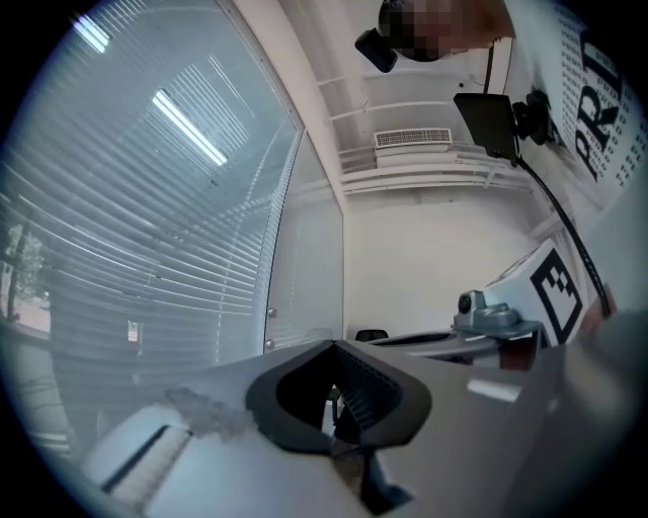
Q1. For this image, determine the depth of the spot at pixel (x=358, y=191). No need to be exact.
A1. about 206cm

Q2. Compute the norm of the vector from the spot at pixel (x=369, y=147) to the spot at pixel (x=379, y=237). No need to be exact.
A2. about 133cm

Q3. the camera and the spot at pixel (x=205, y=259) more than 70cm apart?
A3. no

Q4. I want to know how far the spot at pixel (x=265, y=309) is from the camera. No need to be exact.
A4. about 50cm

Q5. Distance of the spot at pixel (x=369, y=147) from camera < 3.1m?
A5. yes

